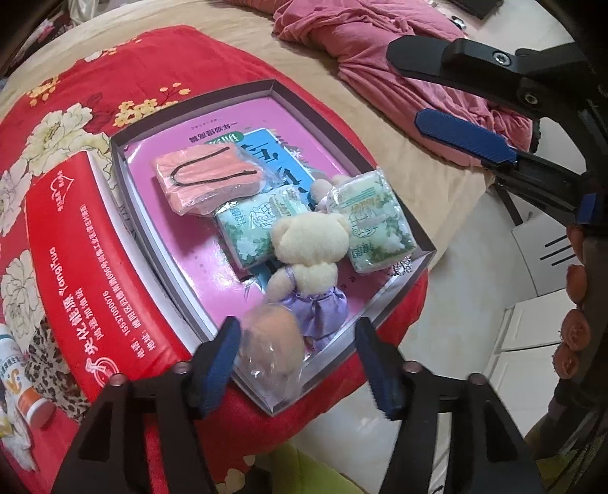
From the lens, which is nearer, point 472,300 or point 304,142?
point 304,142

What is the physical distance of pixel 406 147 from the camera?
0.337m

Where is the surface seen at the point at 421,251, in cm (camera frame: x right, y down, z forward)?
(13.5, -0.9, 23.7)

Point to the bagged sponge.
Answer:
[272, 344]

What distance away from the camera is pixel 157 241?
178 millimetres

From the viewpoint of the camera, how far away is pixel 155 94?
0.749 ft

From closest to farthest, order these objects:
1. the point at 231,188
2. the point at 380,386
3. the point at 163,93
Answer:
the point at 380,386, the point at 231,188, the point at 163,93

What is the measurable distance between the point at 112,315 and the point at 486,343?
1.435 m

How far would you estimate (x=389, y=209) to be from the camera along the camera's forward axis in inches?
6.79

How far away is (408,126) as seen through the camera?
0.331 meters

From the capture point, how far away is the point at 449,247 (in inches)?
38.75

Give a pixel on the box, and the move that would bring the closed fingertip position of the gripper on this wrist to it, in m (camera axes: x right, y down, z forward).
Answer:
(395, 289), offset (0.092, -0.007, 0.081)

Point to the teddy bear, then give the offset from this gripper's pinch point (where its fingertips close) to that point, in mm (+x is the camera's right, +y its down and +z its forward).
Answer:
[310, 247], offset (7, -43, 31)

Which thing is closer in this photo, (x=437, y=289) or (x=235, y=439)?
(x=235, y=439)

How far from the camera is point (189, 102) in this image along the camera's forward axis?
207mm

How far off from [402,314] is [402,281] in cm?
4.6

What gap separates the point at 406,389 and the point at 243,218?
0.505 feet

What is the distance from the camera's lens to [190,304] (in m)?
0.168

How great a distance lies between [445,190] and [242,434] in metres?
0.444

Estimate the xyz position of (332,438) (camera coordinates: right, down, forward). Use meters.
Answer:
(0.106, 0.583, 0.598)
